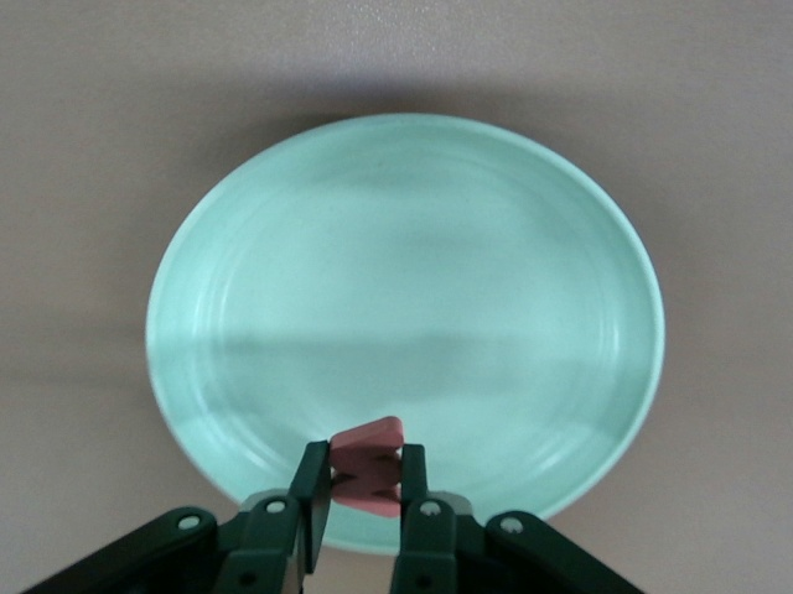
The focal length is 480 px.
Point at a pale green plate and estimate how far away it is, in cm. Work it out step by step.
Position in the image: (409, 271)
Endpoints: (150, 294), (663, 333)
Apparent size = √((663 - 150)² + (333 - 294)²) = 514 px
Actual size ≈ 18.8 cm
Depth = focal length · actual size / apparent size = 480 · 18.8 / 514 = 17.6 cm
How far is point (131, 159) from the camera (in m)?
0.18
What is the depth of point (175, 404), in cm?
19.4
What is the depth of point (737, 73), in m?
0.16
